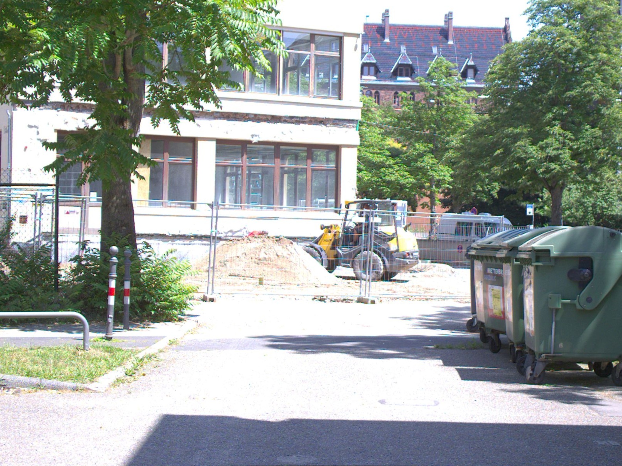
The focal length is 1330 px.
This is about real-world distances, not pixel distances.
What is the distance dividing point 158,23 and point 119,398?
9.01 meters

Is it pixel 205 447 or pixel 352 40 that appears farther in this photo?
pixel 352 40

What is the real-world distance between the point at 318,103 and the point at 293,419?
4015cm

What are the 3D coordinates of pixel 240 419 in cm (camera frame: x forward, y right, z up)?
(972, -52, -135)

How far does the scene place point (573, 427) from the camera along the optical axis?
381 inches

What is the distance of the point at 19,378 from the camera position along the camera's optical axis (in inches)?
429

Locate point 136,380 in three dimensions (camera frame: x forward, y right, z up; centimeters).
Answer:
(1195, -157, -132)

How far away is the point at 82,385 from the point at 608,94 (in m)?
49.4

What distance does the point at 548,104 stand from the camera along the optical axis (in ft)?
198

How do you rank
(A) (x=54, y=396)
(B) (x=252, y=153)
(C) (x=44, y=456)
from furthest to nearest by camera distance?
(B) (x=252, y=153)
(A) (x=54, y=396)
(C) (x=44, y=456)

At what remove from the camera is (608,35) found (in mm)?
57465

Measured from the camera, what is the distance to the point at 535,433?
936 centimetres

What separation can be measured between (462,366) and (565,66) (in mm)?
51442

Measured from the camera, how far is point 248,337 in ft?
58.2

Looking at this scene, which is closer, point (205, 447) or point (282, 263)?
point (205, 447)

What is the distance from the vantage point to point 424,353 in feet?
52.1

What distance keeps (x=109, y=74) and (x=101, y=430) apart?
9338 millimetres

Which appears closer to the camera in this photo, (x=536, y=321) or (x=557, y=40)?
(x=536, y=321)

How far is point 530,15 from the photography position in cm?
5988

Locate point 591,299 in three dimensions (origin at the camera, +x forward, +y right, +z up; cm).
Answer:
(1191, 250, -59)

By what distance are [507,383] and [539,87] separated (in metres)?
48.2

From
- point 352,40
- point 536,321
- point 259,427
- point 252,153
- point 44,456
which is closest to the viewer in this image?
point 44,456

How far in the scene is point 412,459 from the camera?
27.0 feet
